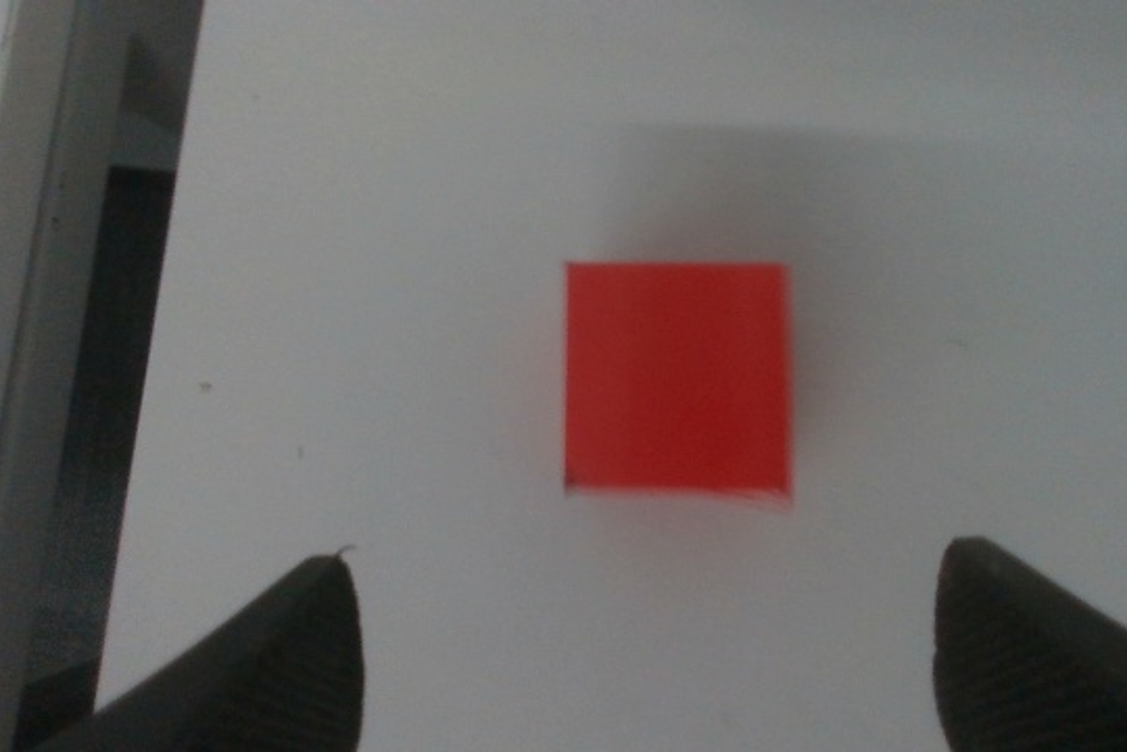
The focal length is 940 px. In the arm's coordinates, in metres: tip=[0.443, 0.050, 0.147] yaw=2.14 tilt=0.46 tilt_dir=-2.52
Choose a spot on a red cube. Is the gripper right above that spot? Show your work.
Red cube: pixel (679, 368)
Spot straight below the gripper: (656, 525)
Error right in the image ≈ 0.006 m
Error up in the image ≈ 0.038 m
Image right, in the arm's axes = (cos(yaw), sin(yaw)) = (cos(2.14), sin(2.14)) = (-0.539, 0.842)
Image up, in the arm's axes = (-sin(yaw), cos(yaw)) = (-0.842, -0.539)
Move = error right × image right + error up × image up = 0.006 × (-0.539, 0.842) + 0.038 × (-0.842, -0.539) = (-0.035, -0.015) m
Goal = tip + move = (0.443, 0.050) + (-0.035, -0.015) = (0.408, 0.035) m
Distance to move = √((-0.035)² + (-0.015)²) = 0.038 m
Lined up (within 0.02 m)? 0.038 ≥ 0.02, so no
